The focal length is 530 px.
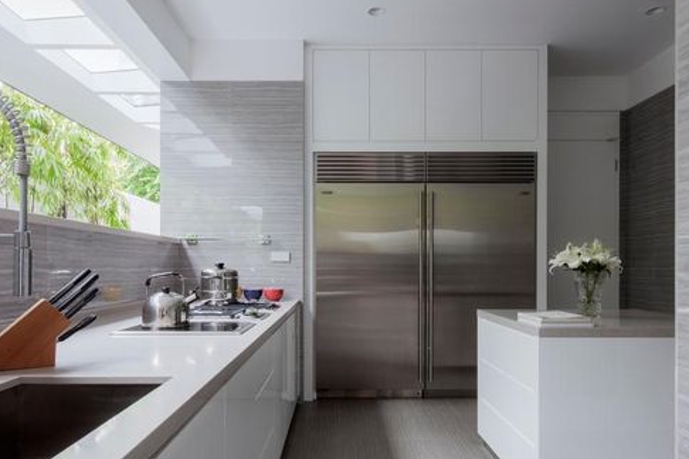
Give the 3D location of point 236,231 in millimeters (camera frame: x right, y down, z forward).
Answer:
(-879, 19, 4204)

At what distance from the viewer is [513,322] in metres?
2.57

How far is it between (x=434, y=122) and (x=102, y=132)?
349cm

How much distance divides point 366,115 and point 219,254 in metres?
1.64

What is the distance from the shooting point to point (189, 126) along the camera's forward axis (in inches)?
167

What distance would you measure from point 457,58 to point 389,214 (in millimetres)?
1386

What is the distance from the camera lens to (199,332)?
1.85m

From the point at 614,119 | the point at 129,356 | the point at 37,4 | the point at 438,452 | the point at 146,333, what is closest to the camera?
the point at 129,356

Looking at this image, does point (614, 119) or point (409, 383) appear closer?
point (409, 383)

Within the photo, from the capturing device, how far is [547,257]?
16.0 ft

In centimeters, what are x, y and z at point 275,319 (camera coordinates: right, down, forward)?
(-33, 42, 244)

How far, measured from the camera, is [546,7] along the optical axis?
3.82m

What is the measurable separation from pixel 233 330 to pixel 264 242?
225 cm

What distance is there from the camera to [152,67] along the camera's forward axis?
398 cm

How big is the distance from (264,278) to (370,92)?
5.67 feet

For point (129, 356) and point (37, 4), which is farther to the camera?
point (37, 4)

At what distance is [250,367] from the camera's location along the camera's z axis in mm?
1703

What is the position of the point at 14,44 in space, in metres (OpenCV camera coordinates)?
(-2.32, -1.30, 3.62)

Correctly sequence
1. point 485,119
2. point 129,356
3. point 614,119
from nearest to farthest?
1. point 129,356
2. point 485,119
3. point 614,119

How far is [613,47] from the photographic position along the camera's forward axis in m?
4.56

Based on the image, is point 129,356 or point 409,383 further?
point 409,383

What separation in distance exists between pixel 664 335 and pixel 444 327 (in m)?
2.05

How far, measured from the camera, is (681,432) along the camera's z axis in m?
1.35
